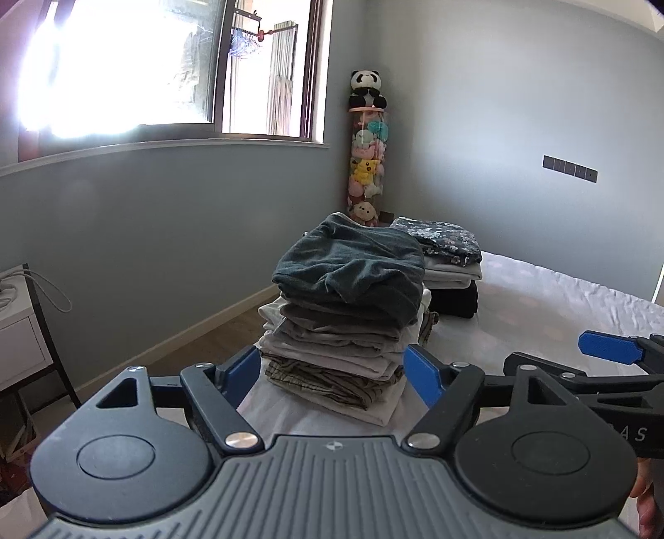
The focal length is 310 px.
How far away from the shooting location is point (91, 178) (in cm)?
76.3

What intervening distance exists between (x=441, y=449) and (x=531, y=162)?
2.268 meters

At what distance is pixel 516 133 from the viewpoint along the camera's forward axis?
168.9 centimetres

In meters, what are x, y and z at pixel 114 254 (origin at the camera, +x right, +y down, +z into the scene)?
(-0.797, -0.081, 0.922)

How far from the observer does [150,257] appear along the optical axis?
3.503 ft

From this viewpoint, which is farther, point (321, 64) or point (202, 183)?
point (321, 64)

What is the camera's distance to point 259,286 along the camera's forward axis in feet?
5.637

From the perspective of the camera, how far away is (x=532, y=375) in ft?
0.273

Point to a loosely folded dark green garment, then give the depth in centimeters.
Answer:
(353,270), 39.6 centimeters

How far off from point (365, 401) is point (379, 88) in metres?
2.299

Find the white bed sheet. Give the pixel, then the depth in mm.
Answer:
(539,314), 824 mm

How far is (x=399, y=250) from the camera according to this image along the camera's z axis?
0.530m

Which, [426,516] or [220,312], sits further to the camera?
[220,312]

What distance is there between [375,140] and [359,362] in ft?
6.423

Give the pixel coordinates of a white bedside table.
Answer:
(16,331)

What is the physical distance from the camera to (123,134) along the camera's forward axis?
86.3 centimetres

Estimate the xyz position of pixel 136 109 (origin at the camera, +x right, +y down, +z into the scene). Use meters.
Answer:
(-0.808, -0.687, 0.947)

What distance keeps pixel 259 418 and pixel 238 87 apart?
9.168 ft

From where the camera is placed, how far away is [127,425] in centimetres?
5.7

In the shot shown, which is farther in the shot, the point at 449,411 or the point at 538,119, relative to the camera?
the point at 538,119
